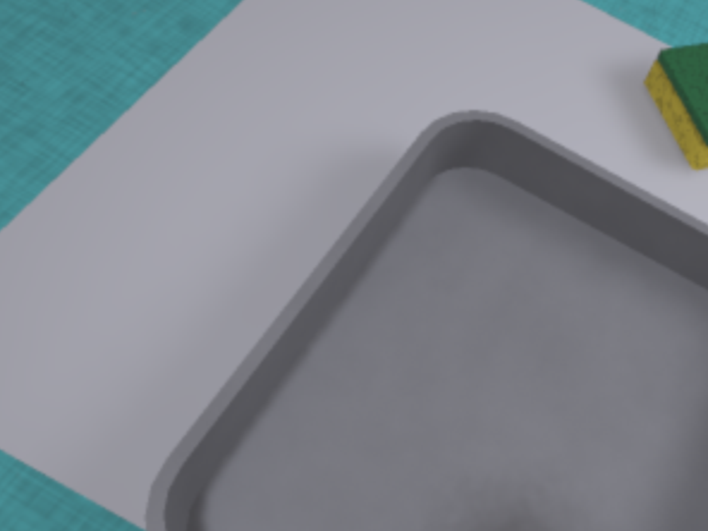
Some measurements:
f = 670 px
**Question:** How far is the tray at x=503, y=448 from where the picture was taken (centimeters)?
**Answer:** 28.6

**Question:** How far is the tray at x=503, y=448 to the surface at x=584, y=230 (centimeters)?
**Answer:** 13.1

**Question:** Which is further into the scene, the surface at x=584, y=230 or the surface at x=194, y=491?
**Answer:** surface at x=584, y=230

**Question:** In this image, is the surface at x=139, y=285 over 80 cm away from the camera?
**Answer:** No.

